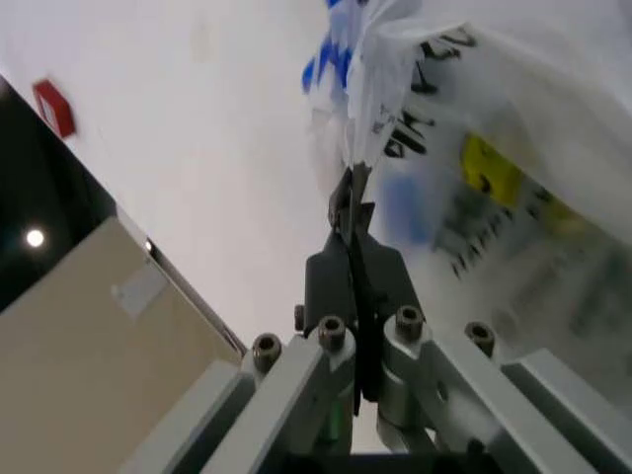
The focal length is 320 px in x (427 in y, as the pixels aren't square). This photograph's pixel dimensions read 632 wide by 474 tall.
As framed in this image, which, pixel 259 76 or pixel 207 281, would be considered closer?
pixel 259 76

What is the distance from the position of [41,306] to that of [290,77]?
7.494 feet

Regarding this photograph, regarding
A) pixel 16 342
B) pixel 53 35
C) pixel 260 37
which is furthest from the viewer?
pixel 16 342

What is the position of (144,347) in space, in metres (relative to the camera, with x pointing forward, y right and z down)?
(2.064, -1.085, 0.517)

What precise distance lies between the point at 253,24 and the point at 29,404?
2212 mm

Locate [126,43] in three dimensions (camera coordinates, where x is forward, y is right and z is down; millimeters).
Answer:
(605, -353, -280)

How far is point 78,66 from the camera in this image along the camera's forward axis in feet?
2.417

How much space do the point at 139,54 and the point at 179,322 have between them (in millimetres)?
1824

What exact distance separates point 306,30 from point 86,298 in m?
2.239

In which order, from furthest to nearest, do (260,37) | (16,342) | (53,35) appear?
(16,342) > (53,35) > (260,37)

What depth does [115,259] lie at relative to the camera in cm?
219.3

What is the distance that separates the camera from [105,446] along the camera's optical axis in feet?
5.975

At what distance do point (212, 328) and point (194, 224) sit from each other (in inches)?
62.86

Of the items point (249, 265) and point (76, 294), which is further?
point (76, 294)

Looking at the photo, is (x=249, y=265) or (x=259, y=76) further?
(x=249, y=265)

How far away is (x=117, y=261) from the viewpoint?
7.199 feet

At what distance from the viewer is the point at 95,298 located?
6.786ft

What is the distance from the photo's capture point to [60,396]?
72.33 inches

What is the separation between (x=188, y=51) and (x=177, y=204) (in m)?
0.325

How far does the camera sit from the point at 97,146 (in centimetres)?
86.8

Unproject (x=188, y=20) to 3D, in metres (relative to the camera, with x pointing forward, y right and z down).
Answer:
(0.499, -0.195, -0.259)

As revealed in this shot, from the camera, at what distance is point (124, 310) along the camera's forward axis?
6.898ft

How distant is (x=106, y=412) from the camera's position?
1.879 meters
